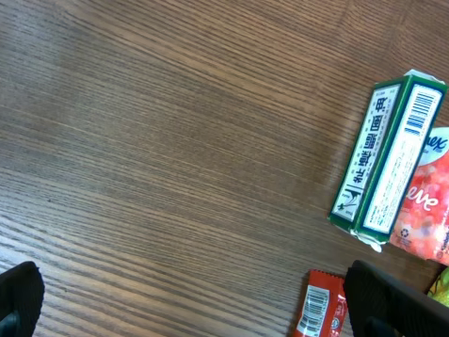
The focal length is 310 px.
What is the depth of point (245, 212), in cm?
20.0
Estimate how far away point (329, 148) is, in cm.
20.1
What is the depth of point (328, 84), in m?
0.20
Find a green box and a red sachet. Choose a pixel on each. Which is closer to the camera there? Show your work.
Green box: pixel (407, 98), depth ≈ 16.7 cm
Red sachet: pixel (323, 313), depth ≈ 20.4 cm
Comparison: 16.7 < 20.4
Closer: green box
